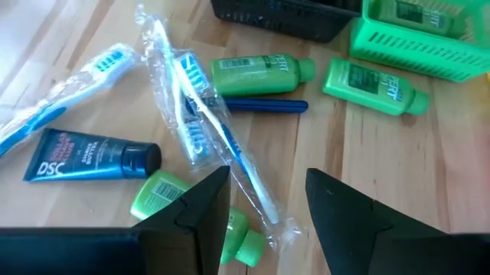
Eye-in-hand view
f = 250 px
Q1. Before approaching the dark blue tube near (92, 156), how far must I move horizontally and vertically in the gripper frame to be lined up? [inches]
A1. Left: 5.0 in and down: 0.8 in.

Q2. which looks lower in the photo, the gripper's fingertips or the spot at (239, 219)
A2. The spot at (239, 219).

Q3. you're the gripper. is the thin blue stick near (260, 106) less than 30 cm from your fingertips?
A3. Yes.

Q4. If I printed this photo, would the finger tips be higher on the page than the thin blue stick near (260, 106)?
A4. No.

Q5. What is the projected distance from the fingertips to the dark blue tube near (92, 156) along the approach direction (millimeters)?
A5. 75 mm.

